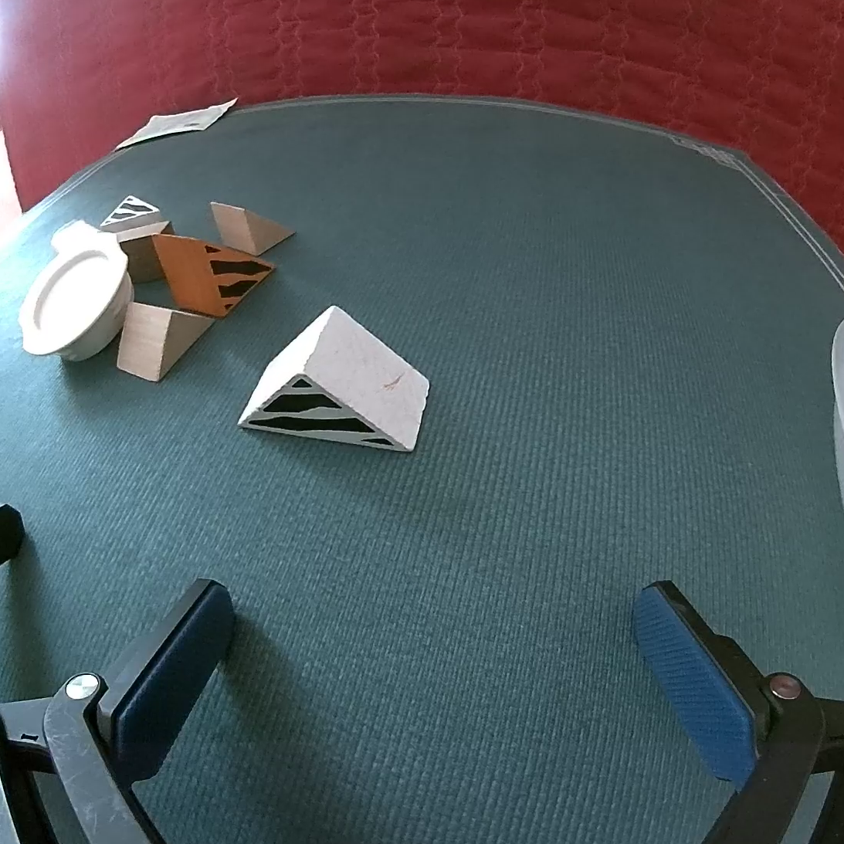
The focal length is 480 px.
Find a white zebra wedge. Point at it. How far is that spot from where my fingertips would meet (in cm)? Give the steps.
Where the fingertips would meet: pixel (436, 575), depth: about 12.9 cm
White zebra wedge: pixel (337, 384), depth: about 12.6 cm
Forward = object depth - fingertip depth = 12.6 - 12.9 = -0.3 cm
Right of the fingertips: about -2.7 cm
Down from the fingertips: about -5.3 cm
Total distance = sqrt(forward^2 + right^2 + down^2) = sqrt((-0.3)^2 + (-2.7)^2 + (-5.3)^2) = 6.0 cm
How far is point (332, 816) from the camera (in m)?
0.079
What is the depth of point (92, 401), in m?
0.152
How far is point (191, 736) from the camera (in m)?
0.087
